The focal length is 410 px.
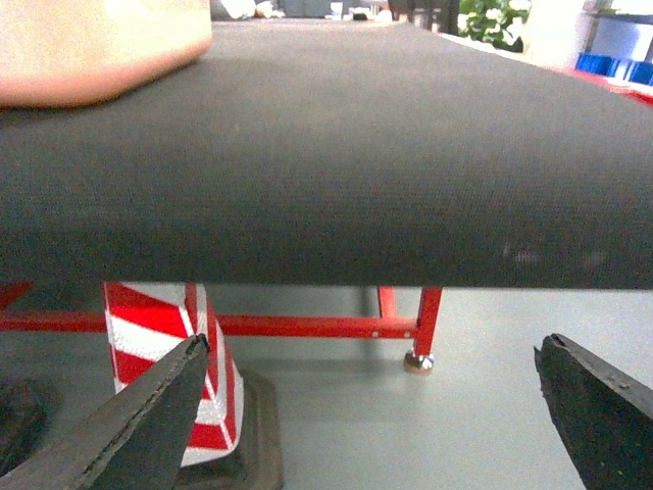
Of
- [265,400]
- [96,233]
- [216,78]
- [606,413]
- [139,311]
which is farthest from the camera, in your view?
[265,400]

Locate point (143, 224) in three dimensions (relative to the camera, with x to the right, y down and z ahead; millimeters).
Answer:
(-94, -15, 203)

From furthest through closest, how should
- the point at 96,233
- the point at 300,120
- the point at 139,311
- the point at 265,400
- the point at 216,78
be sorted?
1. the point at 265,400
2. the point at 139,311
3. the point at 216,78
4. the point at 300,120
5. the point at 96,233

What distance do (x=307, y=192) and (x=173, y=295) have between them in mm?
502

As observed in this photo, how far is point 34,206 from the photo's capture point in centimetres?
19.8

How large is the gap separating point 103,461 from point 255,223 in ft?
0.483

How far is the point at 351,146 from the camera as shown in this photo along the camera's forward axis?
8.44 inches

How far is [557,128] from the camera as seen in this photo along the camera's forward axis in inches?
9.30

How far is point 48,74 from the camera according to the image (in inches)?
9.44

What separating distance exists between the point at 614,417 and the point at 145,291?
25.44 inches

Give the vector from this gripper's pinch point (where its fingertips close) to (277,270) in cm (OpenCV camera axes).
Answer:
(-4.0, -1.5, 12.1)

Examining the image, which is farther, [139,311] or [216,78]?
[139,311]

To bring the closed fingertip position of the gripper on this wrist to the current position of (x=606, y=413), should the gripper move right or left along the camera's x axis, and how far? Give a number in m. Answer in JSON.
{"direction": "right", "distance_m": 0.043}

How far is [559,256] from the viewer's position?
0.716ft

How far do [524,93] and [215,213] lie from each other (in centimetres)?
26.0

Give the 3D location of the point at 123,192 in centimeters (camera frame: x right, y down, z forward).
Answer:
(-10.3, -3.1, 20.0)

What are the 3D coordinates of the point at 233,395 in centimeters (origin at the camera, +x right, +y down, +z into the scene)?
(-21.0, 29.4, 85.4)

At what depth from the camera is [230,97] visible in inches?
11.33

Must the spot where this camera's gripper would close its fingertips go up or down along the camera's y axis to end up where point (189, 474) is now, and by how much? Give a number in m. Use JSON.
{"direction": "down", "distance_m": 0.402}

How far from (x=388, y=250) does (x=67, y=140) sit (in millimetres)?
177

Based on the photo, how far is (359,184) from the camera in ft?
0.673

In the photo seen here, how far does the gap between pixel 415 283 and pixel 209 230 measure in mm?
115

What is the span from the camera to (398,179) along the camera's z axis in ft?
0.678

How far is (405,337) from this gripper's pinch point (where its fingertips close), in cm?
101.2

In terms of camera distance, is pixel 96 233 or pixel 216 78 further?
pixel 216 78

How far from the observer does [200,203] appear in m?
0.201

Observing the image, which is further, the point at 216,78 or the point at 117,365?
the point at 117,365
